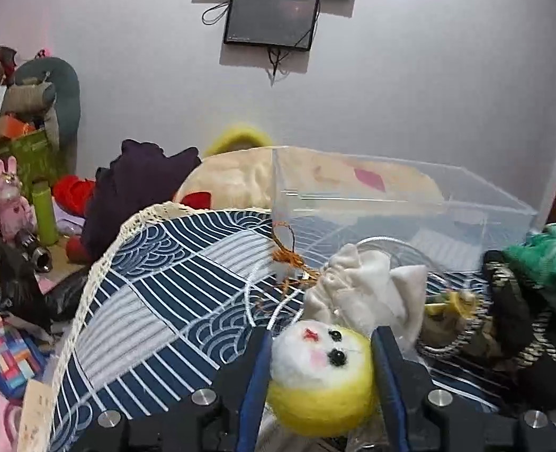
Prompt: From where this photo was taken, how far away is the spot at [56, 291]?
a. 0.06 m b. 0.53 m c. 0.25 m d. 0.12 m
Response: b.

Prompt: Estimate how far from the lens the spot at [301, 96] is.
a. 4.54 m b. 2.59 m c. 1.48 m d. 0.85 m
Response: c.

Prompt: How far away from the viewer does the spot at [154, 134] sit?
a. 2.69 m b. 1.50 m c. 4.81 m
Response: b.

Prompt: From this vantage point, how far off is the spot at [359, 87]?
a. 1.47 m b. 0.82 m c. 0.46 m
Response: a.

